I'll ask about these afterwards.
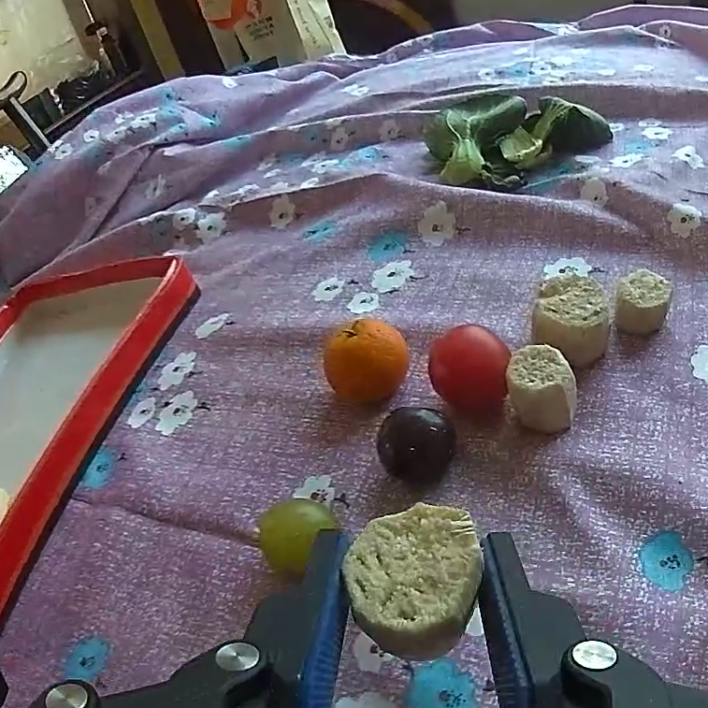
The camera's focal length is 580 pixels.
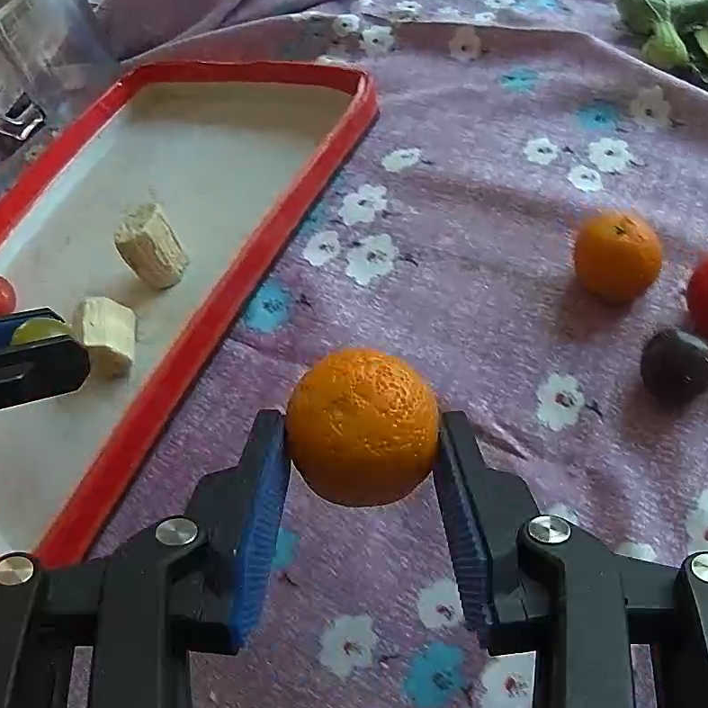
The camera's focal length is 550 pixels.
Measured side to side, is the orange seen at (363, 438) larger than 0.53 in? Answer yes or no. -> yes
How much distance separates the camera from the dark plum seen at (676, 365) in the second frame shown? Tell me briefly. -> Close to 6.4 in.
